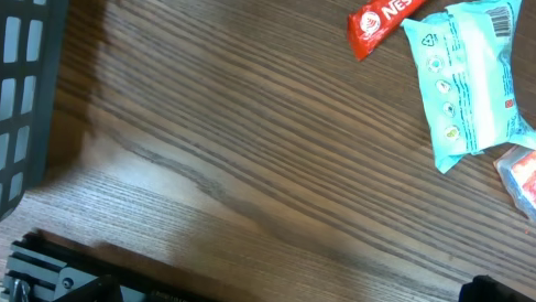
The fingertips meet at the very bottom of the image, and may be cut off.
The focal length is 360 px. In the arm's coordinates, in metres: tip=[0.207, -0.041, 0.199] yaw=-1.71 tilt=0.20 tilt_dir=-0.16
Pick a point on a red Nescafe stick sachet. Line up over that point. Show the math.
Red Nescafe stick sachet: pixel (378, 19)
Spot straight below the gripper: (295, 143)
Error right in the picture ≈ 0.062 m
Error up in the picture ≈ 0.098 m
Picture right, in the arm's axes = (cos(yaw), sin(yaw)) = (cos(-1.71), sin(-1.71)) = (-0.139, -0.990)
Picture up, in the arm's axes = (-sin(yaw), cos(yaw)) = (0.990, -0.139)
Move = error right × picture right + error up × picture up = 0.062 × (-0.139, -0.990) + 0.098 × (0.990, -0.139) = (0.088, -0.075) m
Target = tip + move = (0.207, -0.041) + (0.088, -0.075) = (0.295, -0.116) m
Distance to move = √(0.088² + (-0.075)²) = 0.116 m
Lined up before moving (within 0.02 m)? 0.116 ≥ 0.02, so no
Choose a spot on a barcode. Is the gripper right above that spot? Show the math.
Barcode: pixel (500, 14)
Spot straight below the gripper: (295, 143)
Error right in the picture ≈ 0.142 m
Error up in the picture ≈ 0.098 m
Picture right, in the arm's axes = (cos(yaw), sin(yaw)) = (cos(-1.71), sin(-1.71)) = (-0.139, -0.990)
Picture up, in the arm's axes = (-sin(yaw), cos(yaw)) = (0.990, -0.139)
Move = error right × picture right + error up × picture up = 0.142 × (-0.139, -0.990) + 0.098 × (0.990, -0.139) = (0.077, -0.154) m
Target = tip + move = (0.207, -0.041) + (0.077, -0.154) = (0.284, -0.195) m
Distance to move = √(0.077² + (-0.154)²) = 0.172 m
Lined up (within 0.02 m)? 0.172 ≥ 0.02, so no
